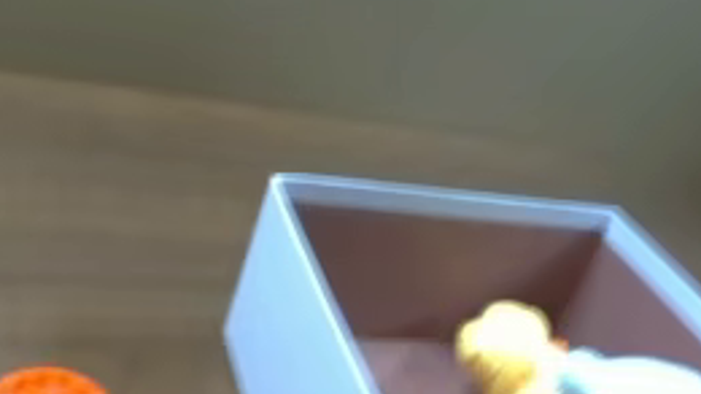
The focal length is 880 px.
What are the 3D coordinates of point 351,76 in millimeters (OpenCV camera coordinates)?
(0, -94, 684)

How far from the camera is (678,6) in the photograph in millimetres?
740

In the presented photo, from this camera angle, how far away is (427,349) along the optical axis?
0.46m

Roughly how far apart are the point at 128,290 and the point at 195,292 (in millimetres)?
36

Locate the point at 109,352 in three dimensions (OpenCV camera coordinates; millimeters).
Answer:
(-109, 70, 391)

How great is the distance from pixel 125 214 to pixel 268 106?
211 millimetres

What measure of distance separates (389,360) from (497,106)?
34.9cm

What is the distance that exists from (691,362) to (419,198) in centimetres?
14.1

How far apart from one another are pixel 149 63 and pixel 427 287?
0.961ft

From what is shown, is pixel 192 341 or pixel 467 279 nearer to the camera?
pixel 192 341

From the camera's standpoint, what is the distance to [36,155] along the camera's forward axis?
0.51 meters

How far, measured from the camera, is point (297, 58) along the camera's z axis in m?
0.66

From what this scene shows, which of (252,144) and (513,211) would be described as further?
(252,144)

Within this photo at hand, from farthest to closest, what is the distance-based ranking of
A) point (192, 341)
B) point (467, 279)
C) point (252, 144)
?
point (252, 144), point (467, 279), point (192, 341)

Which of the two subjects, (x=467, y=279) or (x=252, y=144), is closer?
(x=467, y=279)

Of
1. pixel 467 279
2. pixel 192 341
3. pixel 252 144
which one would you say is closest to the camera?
pixel 192 341

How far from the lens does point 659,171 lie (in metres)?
0.81

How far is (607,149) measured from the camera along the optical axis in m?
0.81

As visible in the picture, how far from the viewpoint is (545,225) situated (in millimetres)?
448

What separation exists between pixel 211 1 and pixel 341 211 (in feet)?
0.89

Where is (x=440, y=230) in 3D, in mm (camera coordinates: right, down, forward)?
(42, 16, 429)

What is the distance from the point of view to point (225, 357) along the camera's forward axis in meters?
0.41

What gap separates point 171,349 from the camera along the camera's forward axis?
15.96 inches
